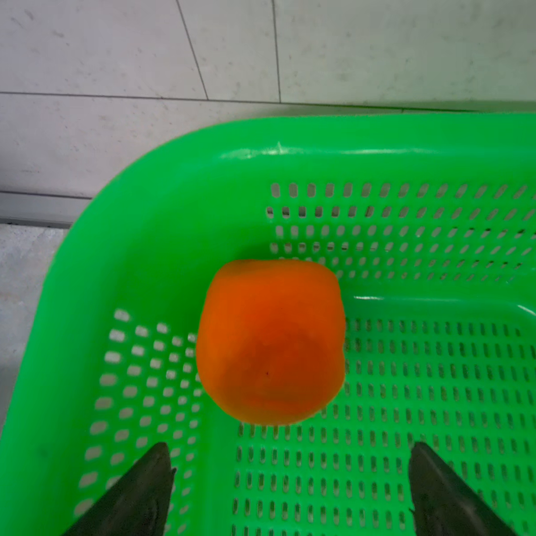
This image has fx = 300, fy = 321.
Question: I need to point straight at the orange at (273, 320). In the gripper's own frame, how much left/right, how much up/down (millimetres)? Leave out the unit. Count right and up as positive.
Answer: -6, 20

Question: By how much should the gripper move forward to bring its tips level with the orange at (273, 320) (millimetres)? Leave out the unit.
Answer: 41

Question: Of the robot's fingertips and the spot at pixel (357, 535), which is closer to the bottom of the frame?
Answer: the spot at pixel (357, 535)

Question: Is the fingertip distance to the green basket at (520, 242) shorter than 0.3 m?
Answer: yes

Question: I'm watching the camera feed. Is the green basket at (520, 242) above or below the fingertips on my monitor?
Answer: above

